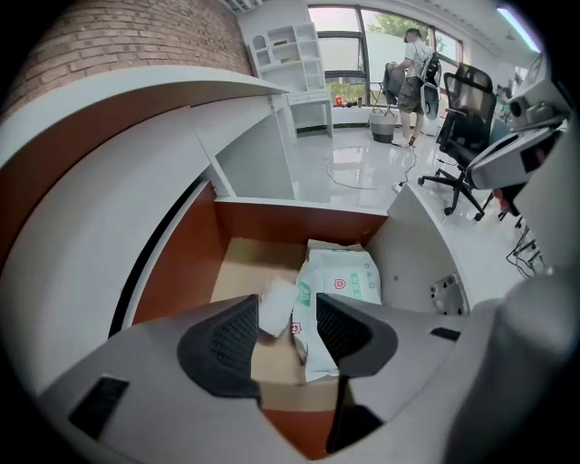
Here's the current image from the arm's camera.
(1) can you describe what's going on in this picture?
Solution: a gripper is reaching over an open drawer with reddish-brown sides that holds some white packs with green printing. behind it is a bright room with a shiny white floor, a brick wall, white shelves and a black office chair. a person in shorts is standing near the big windows.
(2) Range to the wipes pack at (343, 283)? In cm, please. Just the number.
Solution: 18.3
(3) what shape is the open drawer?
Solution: a rectangular open box
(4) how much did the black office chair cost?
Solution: can't tell from the photo
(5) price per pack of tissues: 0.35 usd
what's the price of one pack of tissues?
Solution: one pack of tissues costs 0.35 usd.
